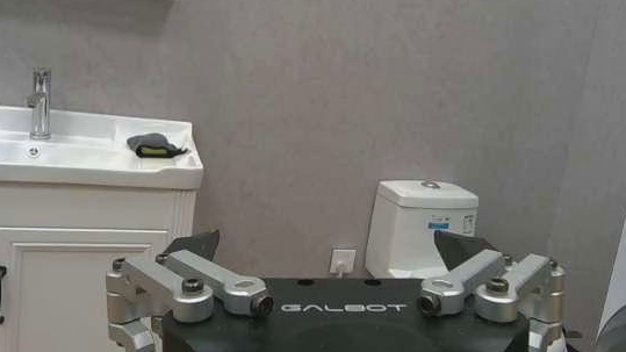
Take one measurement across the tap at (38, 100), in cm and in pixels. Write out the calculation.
True size ≈ 19.6 cm
Endpoints: (38, 67), (38, 139)
Apparent size = 139 - 67 = 72 px
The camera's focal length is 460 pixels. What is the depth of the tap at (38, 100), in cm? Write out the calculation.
Depth = focal length * true size / apparent size = 460 * 19.6 / 72 = 125.2 cm
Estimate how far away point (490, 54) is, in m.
1.722
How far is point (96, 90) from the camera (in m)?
1.327
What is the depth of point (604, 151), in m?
1.781
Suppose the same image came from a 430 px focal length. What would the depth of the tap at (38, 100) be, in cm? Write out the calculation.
Depth = focal length * true size / apparent size = 430 * 19.6 / 72 = 117.1 cm
